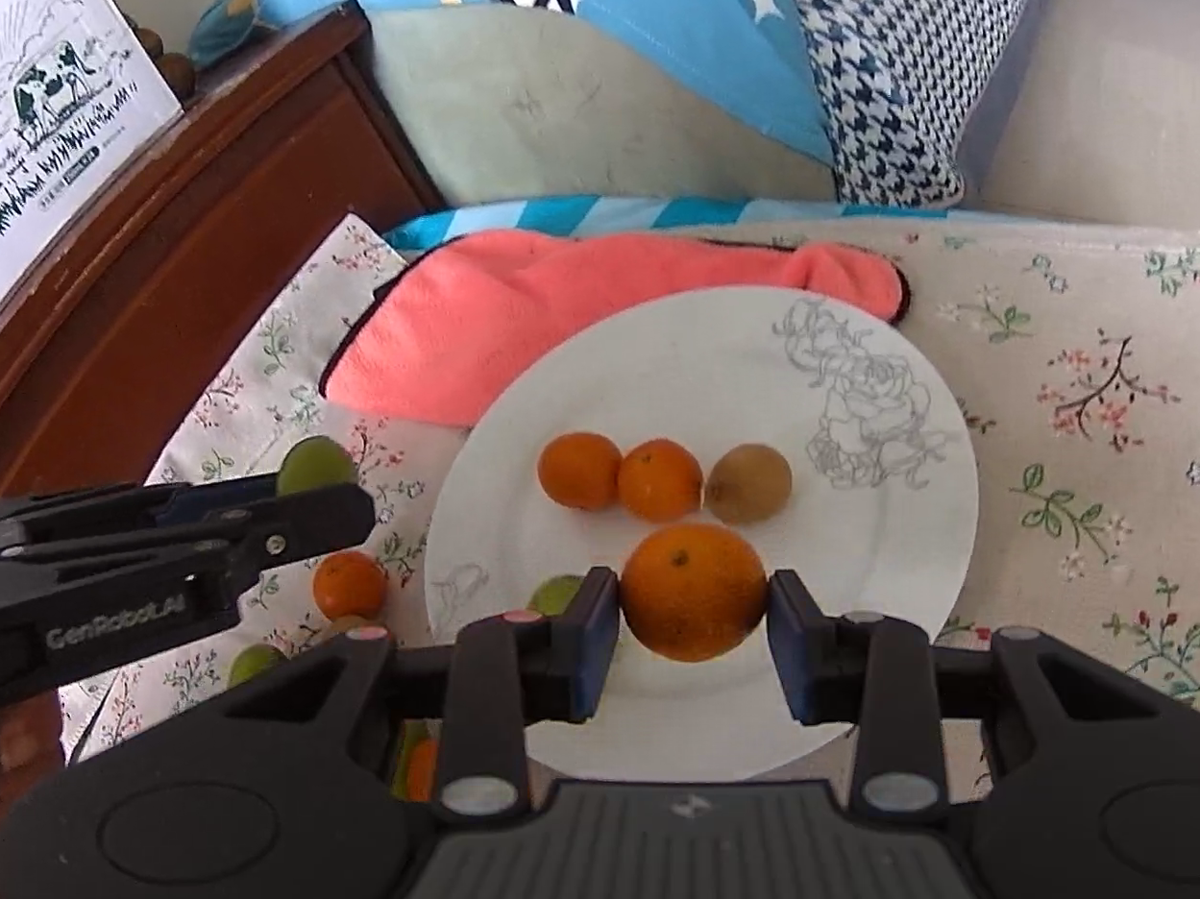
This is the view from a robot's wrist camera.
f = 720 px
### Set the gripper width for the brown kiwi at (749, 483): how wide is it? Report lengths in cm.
The brown kiwi at (749, 483): about 2.8 cm.

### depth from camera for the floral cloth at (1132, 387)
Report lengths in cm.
About 23.6 cm from the camera.

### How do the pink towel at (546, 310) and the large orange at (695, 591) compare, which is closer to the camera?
The large orange is closer to the camera.

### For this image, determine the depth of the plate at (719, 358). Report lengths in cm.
It's about 29.7 cm away.

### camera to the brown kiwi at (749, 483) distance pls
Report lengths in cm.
It's roughly 23.1 cm from the lens.

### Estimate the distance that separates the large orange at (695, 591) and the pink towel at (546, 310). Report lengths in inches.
~9.1 in

